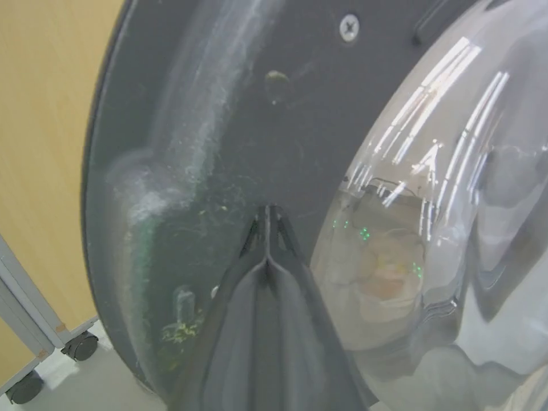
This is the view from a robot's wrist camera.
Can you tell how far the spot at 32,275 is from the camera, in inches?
18.6 inches or so.

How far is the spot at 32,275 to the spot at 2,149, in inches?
Somewhere around 8.8 inches.

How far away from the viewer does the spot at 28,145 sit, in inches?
About 16.1 inches from the camera.

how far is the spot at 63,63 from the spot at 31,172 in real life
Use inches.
It's about 6.9 inches.

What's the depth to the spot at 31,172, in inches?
16.6 inches or so.

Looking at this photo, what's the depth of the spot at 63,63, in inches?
The camera is 15.9 inches from the spot at 63,63.

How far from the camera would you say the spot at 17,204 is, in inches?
Roughly 16.6 inches.

